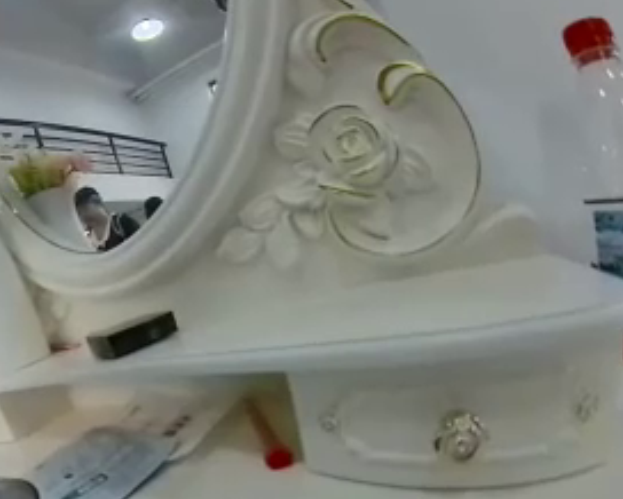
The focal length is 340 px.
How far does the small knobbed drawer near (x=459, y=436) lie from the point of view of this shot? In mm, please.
145
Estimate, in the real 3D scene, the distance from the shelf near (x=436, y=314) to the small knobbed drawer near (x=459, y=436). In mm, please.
57
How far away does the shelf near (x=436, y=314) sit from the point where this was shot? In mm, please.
169
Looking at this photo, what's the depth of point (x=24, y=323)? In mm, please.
322
